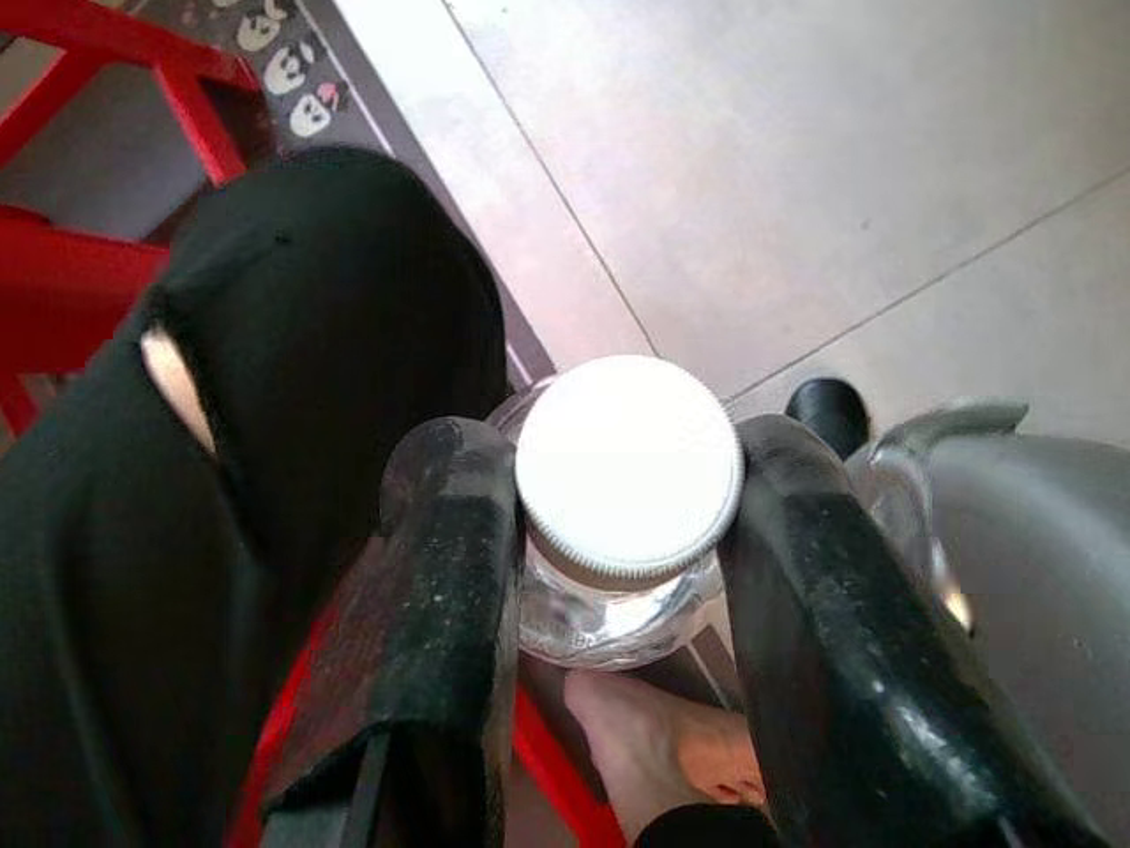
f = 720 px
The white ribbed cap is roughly 2.9 centimetres across.
